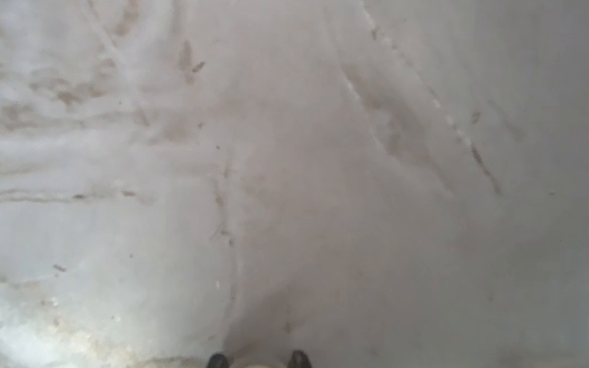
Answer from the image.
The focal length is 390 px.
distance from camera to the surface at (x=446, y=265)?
0.101 meters

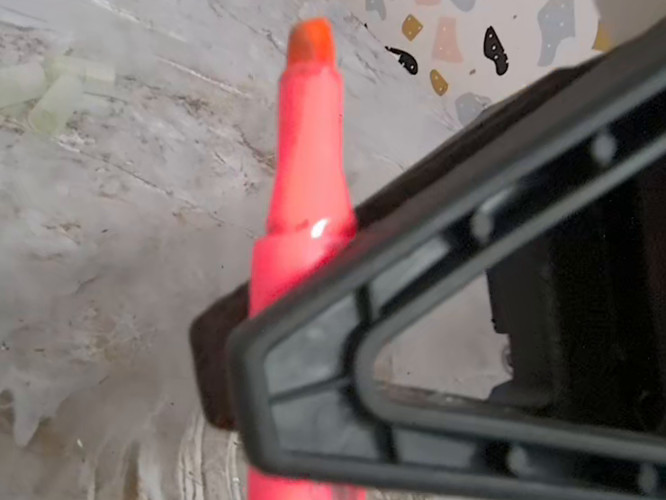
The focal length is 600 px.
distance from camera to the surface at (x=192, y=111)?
0.379 meters

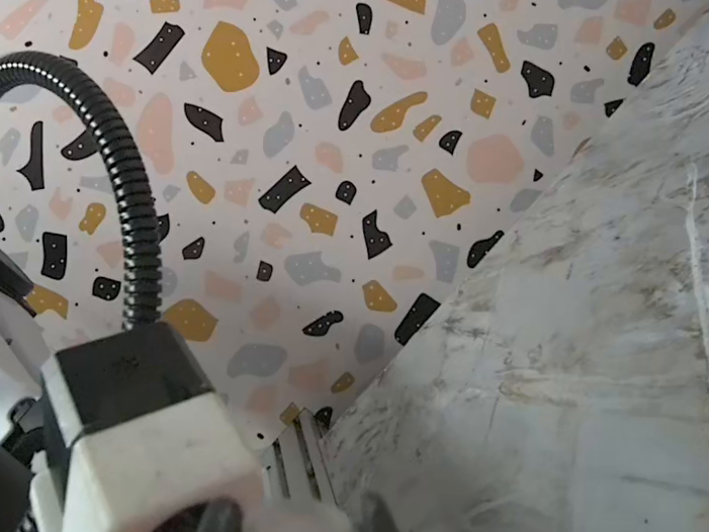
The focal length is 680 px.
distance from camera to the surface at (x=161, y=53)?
0.642 meters

